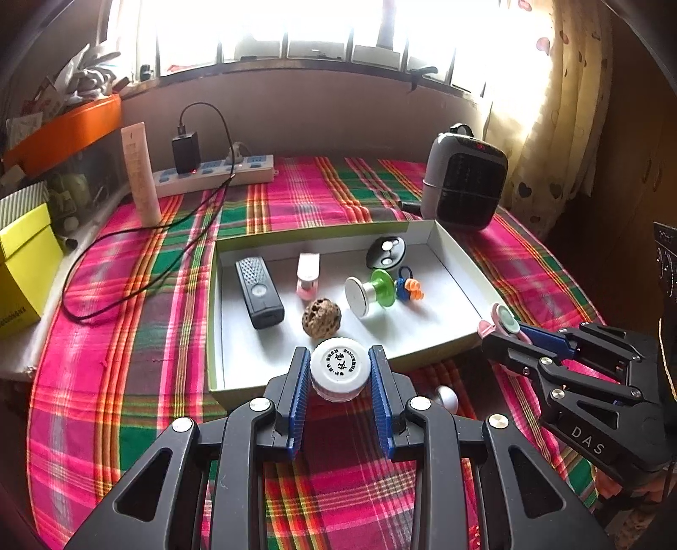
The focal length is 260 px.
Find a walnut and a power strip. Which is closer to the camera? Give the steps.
Walnut: at (321, 312), depth ~ 18.4 cm
Power strip: at (216, 173), depth ~ 35.6 cm
Comparison: 18.4 < 35.6
Answer: walnut
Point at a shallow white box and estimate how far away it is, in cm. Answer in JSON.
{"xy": [212, 338], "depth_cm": 16.1}
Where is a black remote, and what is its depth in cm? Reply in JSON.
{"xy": [259, 291], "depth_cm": 19.7}
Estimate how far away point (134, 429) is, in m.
0.125
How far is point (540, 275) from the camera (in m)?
0.300
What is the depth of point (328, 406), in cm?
16.4
